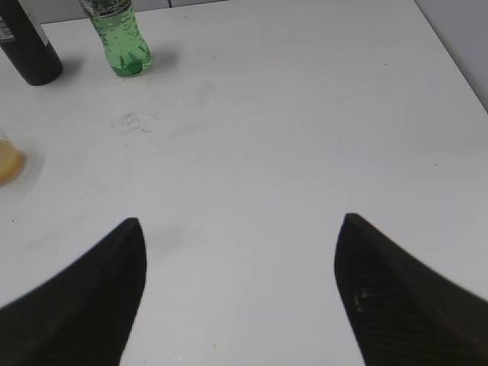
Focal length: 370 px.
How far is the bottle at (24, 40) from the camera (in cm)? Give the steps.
True size: about 5.6 cm
Edges: (5, 53), (42, 30)
Size in pixels = sqrt((42 - 5)^2 + (53 - 30)^2) = 44 px
Depth = focal length * true size / size in pixels = 370 * 5.6 / 44 = 47.1 cm
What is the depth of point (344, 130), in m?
0.440
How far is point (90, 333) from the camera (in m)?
0.078
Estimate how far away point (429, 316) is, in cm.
7.0
